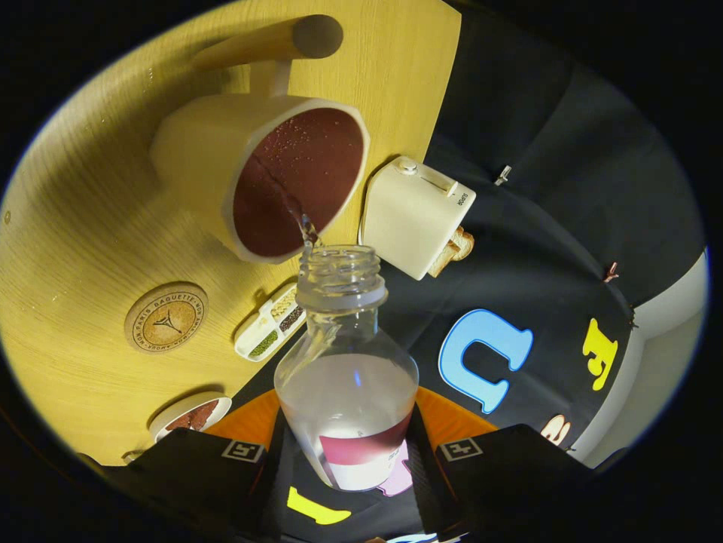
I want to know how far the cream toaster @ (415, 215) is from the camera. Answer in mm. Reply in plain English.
The range from the camera to the cream toaster @ (415, 215) is 352 mm.
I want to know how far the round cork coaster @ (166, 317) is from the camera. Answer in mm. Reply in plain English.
The range from the camera to the round cork coaster @ (166, 317) is 163 mm.
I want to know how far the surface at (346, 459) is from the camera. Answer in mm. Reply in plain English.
The range from the camera to the surface at (346, 459) is 83 mm.
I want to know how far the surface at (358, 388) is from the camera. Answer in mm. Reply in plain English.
The range from the camera to the surface at (358, 388) is 81 mm.
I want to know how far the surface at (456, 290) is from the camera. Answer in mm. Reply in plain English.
The range from the camera to the surface at (456, 290) is 686 mm.
